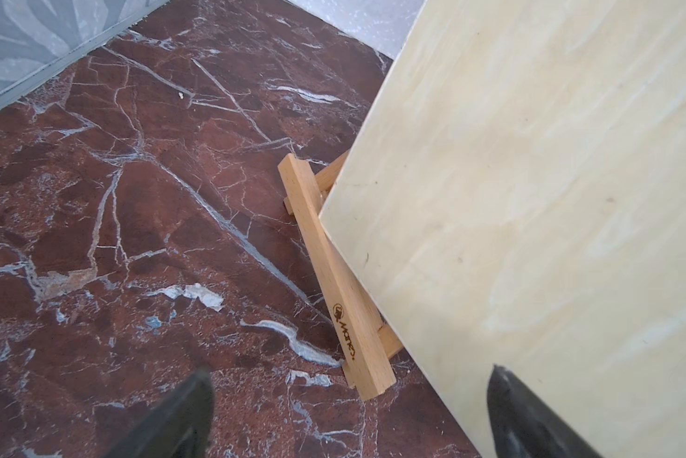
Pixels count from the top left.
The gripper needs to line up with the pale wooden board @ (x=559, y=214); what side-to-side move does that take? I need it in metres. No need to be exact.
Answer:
0.10 metres right
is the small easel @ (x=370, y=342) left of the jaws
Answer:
No
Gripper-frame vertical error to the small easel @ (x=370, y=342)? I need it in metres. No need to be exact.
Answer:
0.09 metres down
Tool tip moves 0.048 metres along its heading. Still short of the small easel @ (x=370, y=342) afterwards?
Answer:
Yes
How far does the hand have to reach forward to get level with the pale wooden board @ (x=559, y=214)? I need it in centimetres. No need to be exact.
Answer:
Around 6 centimetres
